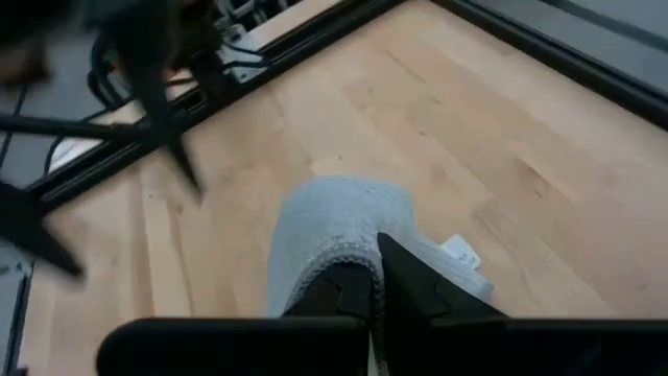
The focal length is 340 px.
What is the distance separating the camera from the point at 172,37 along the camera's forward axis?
15.0 cm

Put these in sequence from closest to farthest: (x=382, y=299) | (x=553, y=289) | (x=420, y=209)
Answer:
(x=382, y=299) < (x=553, y=289) < (x=420, y=209)

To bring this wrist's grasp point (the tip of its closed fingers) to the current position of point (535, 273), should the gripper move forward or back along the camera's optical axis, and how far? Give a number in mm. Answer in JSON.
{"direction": "forward", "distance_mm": 173}

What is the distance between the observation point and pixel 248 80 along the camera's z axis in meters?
0.542

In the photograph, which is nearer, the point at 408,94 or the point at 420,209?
the point at 420,209

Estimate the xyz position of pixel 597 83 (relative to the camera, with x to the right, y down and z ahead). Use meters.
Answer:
(0.275, -0.112, 0.350)

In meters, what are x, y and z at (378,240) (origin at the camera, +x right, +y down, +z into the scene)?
(0.013, 0.015, 0.099)

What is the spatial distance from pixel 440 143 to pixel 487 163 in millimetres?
57

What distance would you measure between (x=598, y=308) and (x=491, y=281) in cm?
7.6

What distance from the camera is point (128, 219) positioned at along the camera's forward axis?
47.7 centimetres

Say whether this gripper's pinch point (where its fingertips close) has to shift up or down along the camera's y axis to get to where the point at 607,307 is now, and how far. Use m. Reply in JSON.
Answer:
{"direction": "down", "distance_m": 0.071}

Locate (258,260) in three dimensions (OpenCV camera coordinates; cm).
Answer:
(-8.5, 7.8, 37.4)

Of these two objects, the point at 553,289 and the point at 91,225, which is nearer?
the point at 553,289

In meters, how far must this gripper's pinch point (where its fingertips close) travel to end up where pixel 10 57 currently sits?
0.153

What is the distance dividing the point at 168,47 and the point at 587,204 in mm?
342

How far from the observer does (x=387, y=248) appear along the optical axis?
0.306 ft

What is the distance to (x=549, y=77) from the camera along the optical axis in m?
0.384

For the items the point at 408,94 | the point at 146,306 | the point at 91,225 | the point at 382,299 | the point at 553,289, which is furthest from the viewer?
the point at 91,225

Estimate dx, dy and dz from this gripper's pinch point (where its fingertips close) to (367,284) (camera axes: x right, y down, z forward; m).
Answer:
(-0.004, 0.002, -0.037)

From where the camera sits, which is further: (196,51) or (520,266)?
(196,51)

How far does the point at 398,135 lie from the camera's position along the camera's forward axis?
0.409 m

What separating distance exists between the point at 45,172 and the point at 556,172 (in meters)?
0.759

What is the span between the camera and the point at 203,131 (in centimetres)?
53.8

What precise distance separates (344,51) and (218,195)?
29.5cm

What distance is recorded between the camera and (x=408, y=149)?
392mm

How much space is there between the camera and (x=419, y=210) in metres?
0.347

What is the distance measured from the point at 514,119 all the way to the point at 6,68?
404mm
